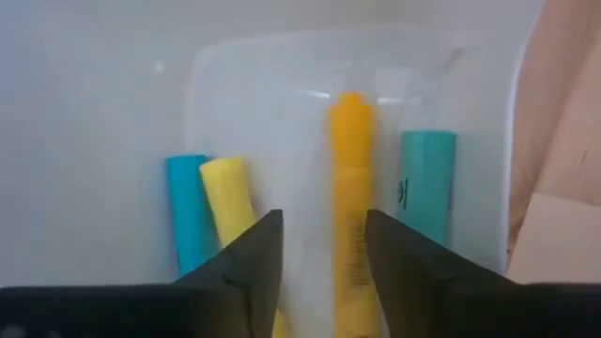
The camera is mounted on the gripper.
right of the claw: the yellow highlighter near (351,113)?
Yes.

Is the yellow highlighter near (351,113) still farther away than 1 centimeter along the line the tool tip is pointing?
Yes.

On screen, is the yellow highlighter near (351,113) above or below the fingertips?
Above.

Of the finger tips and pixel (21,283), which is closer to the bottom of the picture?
Pixel (21,283).

